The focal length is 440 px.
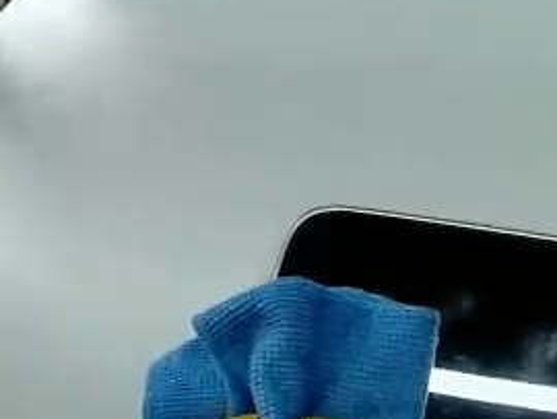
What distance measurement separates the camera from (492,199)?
154 millimetres

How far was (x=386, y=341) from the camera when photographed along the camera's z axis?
0.113 metres

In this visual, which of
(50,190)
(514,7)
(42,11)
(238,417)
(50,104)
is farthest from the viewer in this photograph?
(42,11)

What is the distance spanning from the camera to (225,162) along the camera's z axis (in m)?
0.208

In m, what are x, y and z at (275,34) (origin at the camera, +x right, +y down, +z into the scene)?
(-0.001, -0.109, 0.254)

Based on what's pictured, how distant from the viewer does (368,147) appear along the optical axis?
0.611 ft

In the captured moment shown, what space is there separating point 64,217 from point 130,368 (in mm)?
107

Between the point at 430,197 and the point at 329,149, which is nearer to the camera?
the point at 430,197

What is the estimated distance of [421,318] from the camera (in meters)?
0.116

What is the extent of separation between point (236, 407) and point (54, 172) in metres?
0.211

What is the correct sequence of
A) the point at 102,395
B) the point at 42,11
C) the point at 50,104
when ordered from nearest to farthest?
the point at 102,395 < the point at 50,104 < the point at 42,11

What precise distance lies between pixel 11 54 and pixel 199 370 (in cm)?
49.1

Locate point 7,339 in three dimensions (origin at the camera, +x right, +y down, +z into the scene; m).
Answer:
(-0.148, 0.070, 0.196)

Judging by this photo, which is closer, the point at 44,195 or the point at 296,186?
the point at 296,186

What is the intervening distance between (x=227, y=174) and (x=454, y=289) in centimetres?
11.5

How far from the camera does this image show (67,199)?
0.235 meters

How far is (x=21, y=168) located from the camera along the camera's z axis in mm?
275

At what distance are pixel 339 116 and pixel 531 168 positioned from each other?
0.091m

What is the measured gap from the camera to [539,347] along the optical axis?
118 mm

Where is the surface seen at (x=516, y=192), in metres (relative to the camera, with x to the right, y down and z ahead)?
(0.094, -0.007, 0.152)

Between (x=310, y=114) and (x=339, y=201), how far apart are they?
5.4cm

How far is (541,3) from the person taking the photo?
203mm
